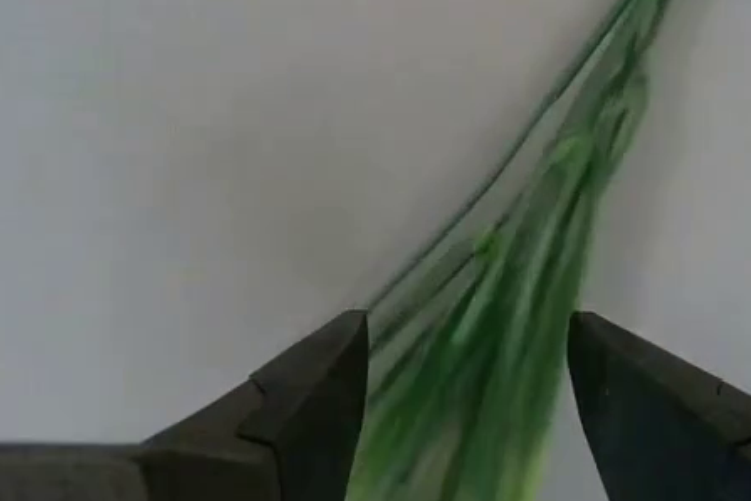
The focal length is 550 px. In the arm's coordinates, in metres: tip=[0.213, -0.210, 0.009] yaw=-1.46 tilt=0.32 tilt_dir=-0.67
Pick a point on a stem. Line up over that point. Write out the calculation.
Stem: at (506, 308)
Going straight down, the gripper lands at: (447, 314)
Error right in the picture ≈ 0.014 m
Error up in the picture ≈ 0.000 m
Picture right, in the arm's axes = (cos(yaw), sin(yaw)) = (cos(-1.46), sin(-1.46)) = (0.111, -0.994)
Picture up, in the arm's axes = (-sin(yaw), cos(yaw)) = (0.994, 0.111)
Move = error right × picture right + error up × picture up = 0.014 × (0.111, -0.994) + 0.000 × (0.994, 0.111) = (0.002, -0.014) m
Goal = tip + move = (0.213, -0.210) + (0.002, -0.014) = (0.215, -0.224) m
Distance to move = √(0.002² + (-0.014)²) = 0.014 m
Already lined up (within 0.02 m)? 0.014 < 0.02, so yes
